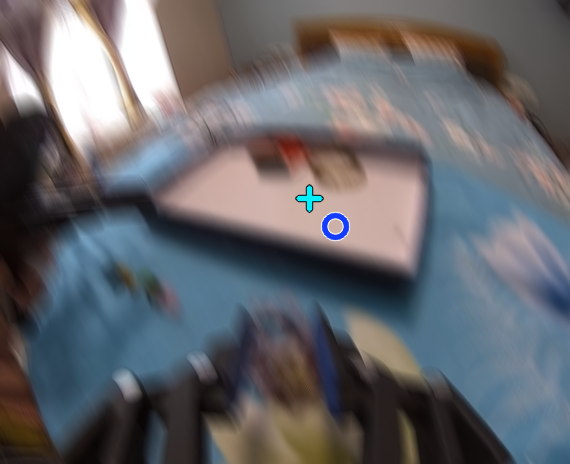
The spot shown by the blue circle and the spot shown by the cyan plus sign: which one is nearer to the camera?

the spot shown by the blue circle

